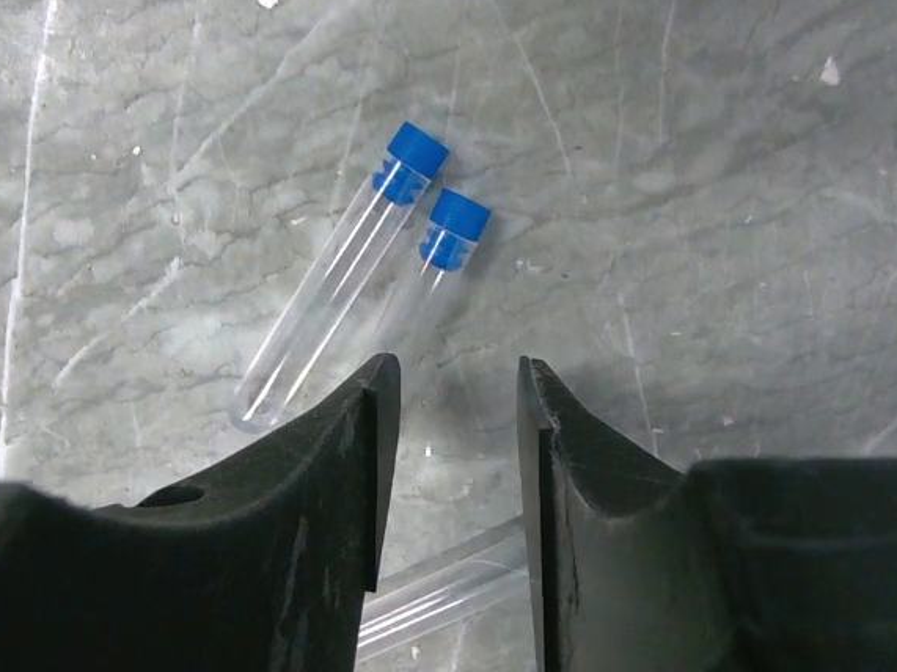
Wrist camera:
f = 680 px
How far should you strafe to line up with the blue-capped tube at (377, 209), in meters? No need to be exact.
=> 0.02m to the left
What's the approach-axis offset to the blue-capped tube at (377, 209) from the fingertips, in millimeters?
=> 40mm
